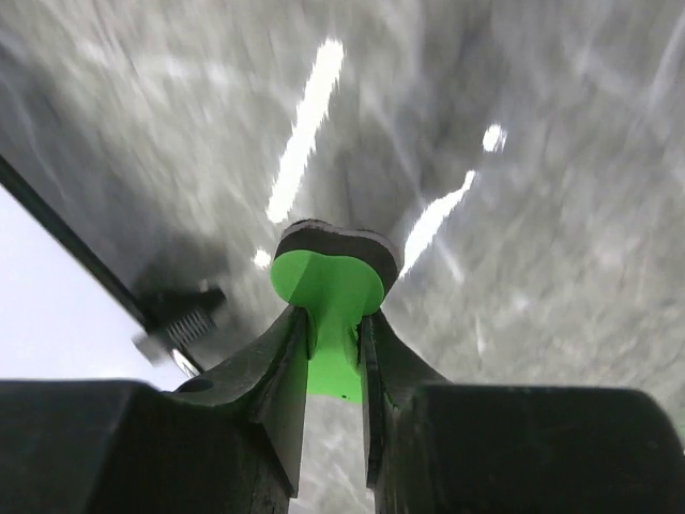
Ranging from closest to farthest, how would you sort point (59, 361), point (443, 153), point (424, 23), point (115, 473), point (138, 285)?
point (115, 473) < point (424, 23) < point (443, 153) < point (59, 361) < point (138, 285)

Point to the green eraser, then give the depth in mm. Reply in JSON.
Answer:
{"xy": [326, 284], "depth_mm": 117}

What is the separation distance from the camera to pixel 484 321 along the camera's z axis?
0.588 feet

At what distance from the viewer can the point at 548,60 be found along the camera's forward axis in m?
0.112

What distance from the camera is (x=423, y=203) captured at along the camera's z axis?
0.488 feet

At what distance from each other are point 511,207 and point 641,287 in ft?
0.196

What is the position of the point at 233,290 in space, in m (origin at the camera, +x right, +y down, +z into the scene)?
(-0.056, 0.017, 0.202)

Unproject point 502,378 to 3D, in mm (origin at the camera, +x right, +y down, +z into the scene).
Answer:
(73, 60, 201)

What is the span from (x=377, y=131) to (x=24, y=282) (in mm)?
141

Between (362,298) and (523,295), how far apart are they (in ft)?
0.262

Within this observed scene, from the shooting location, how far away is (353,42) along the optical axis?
12.0 centimetres

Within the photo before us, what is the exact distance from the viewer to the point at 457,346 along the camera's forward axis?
193mm

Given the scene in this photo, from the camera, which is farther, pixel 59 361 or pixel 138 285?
pixel 138 285

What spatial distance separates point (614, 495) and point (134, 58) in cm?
16.2

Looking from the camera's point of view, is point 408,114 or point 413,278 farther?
point 413,278

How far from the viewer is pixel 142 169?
6.54 inches

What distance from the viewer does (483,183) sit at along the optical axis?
139 mm

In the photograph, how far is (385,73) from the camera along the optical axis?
0.123 m
